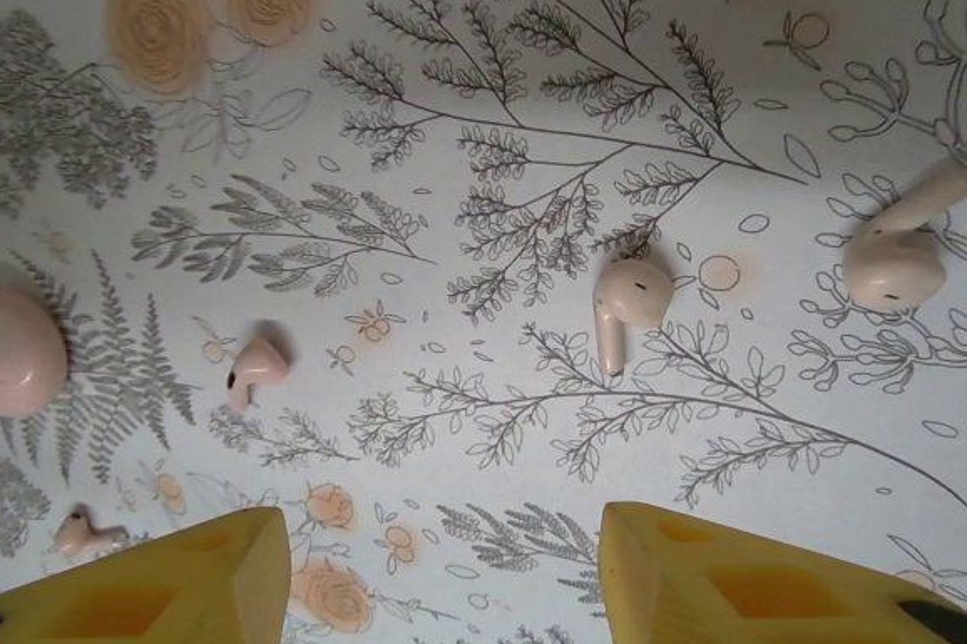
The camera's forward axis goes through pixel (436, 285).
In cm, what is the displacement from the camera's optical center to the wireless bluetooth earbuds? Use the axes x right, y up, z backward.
(4.4, -0.5, -15.3)
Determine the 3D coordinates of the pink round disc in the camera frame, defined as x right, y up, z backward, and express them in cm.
(-15.7, -2.5, -23.4)
